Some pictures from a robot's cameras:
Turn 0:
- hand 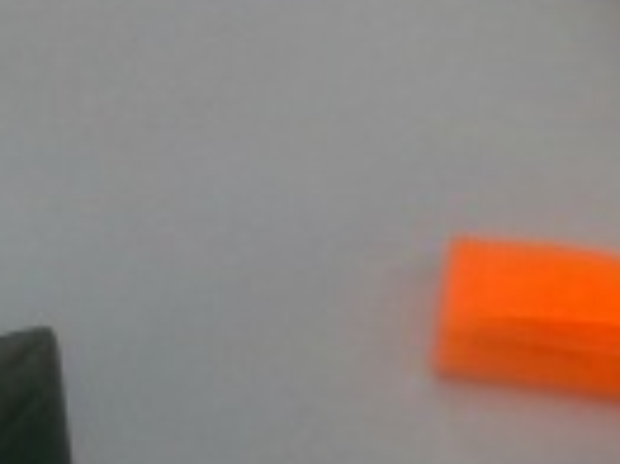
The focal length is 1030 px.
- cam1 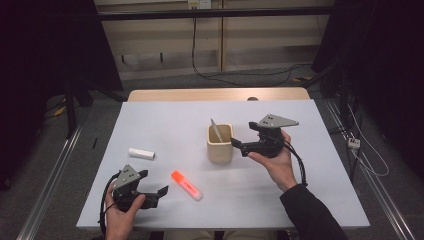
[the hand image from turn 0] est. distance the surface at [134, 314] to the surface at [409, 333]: 0.046 meters
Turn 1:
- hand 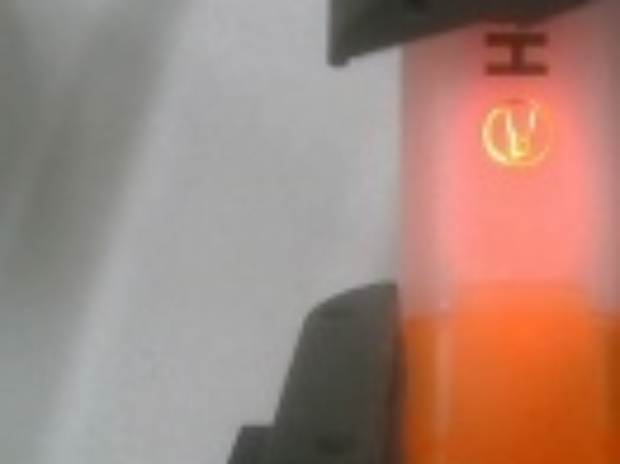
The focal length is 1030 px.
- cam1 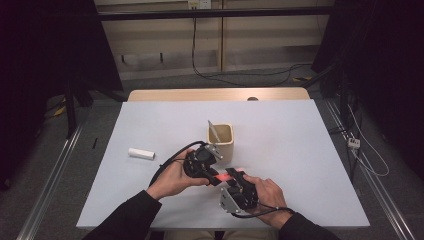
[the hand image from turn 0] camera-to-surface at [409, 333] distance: 0.174 meters
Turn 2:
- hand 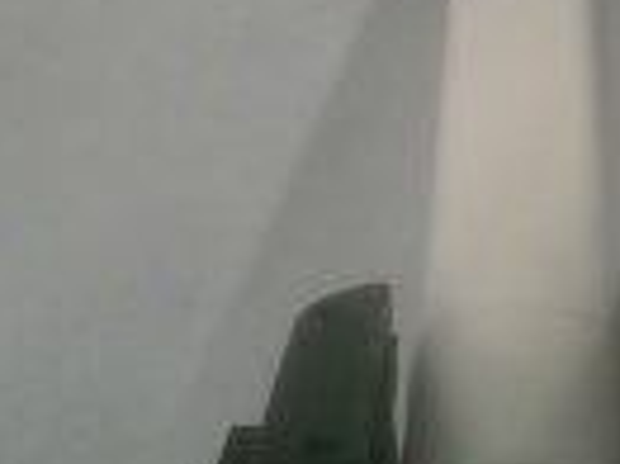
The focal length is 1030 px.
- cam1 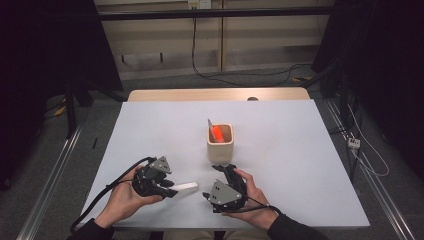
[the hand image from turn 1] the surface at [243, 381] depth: 0.155 meters
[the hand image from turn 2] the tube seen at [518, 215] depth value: 0.092 meters
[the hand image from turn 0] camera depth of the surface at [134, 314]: 0.176 meters
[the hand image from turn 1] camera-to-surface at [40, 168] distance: 0.163 meters
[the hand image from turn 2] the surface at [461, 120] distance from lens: 0.105 meters
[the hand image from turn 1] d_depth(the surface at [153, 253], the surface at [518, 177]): 0.076 meters
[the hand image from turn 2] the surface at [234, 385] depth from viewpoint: 0.148 meters
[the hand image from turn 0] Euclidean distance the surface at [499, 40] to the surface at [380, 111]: 0.039 meters
